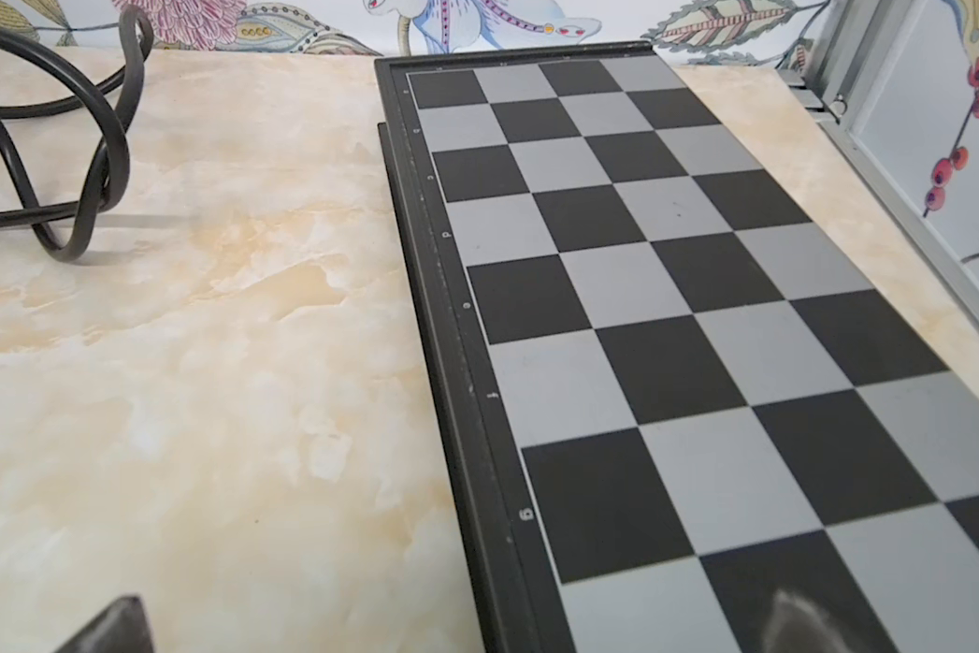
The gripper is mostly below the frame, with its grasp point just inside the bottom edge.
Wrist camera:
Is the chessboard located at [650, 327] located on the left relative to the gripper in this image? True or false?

False.

